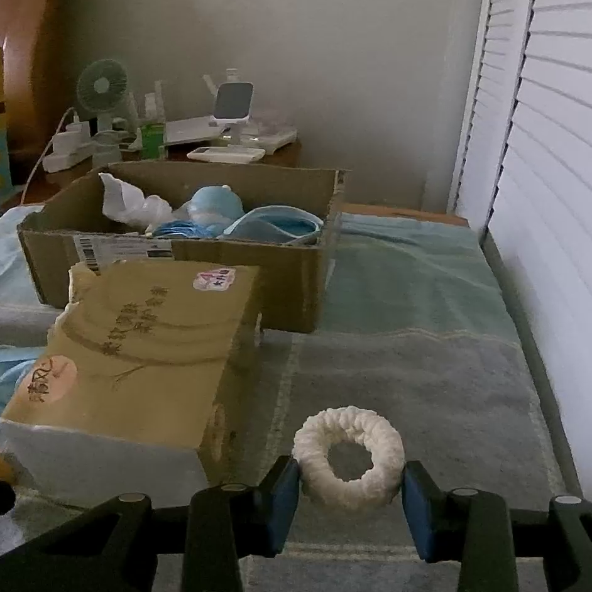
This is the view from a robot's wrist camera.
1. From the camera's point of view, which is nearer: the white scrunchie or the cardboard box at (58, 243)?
The white scrunchie is closer.
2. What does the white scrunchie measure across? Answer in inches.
Just about 1.2 inches.
